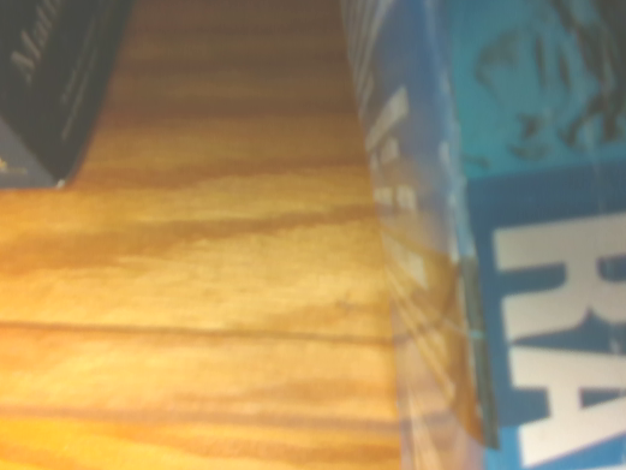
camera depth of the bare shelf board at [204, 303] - 17.5 cm.
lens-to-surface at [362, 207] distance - 17.9 cm.
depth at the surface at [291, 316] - 17.3 cm.
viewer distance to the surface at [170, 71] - 19.4 cm.
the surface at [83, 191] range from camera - 18.6 cm.
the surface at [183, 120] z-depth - 19.0 cm.
